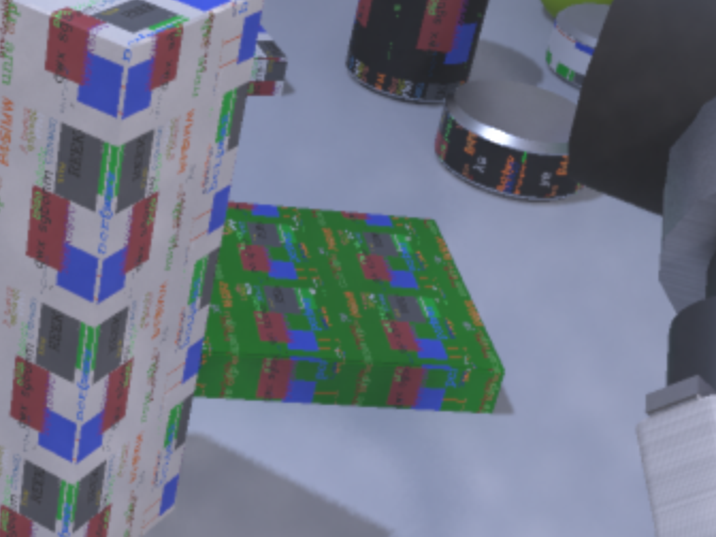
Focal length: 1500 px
(1) what is distance of the can at (x=508, y=139) to the camera
Give it in mm. Leave out the unit.
Solution: 778
(2) what is distance of the box at (x=60, y=241) to the camera
Give it in mm. Leave out the unit.
Solution: 409
(3) what is distance of the spot at pixel (x=118, y=508) to the camera
Give it in mm. Leave out the unit.
Solution: 479
